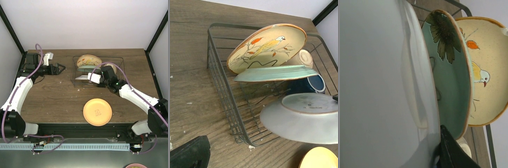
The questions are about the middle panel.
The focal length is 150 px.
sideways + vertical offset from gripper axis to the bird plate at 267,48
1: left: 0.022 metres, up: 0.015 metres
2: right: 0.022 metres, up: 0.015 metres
1
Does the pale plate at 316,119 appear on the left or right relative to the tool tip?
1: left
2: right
2
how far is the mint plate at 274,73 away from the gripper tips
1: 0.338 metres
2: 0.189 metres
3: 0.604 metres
2
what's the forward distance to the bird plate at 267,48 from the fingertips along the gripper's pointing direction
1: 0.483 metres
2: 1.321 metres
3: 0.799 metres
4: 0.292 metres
4
